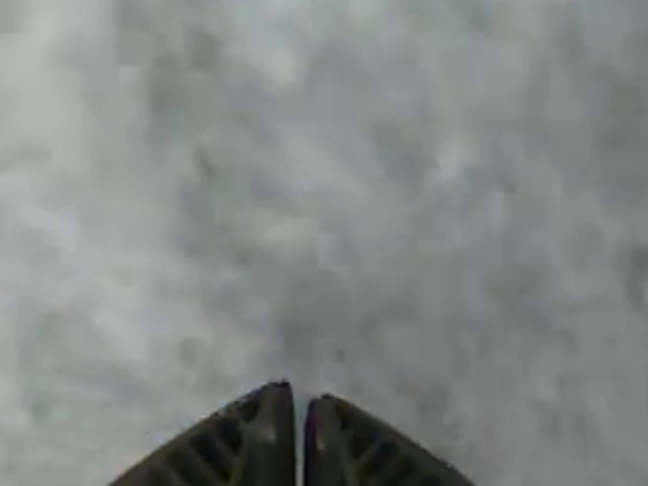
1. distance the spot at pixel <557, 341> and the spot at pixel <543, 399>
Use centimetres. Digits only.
0.9
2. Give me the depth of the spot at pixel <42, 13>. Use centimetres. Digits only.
13.1
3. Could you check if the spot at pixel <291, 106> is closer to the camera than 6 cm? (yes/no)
No
